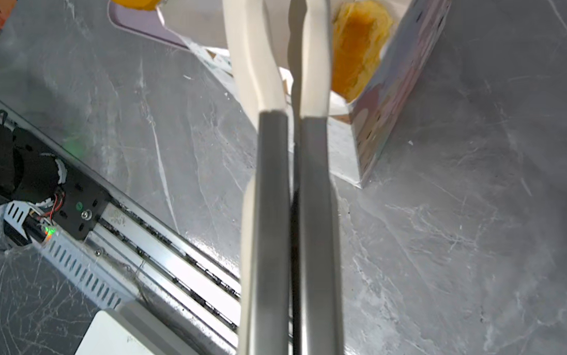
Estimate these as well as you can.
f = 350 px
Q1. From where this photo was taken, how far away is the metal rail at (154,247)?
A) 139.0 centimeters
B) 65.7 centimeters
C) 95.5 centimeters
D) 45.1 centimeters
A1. D

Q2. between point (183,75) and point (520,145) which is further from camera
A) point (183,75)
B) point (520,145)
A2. A

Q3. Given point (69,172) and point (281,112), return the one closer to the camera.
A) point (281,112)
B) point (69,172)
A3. A

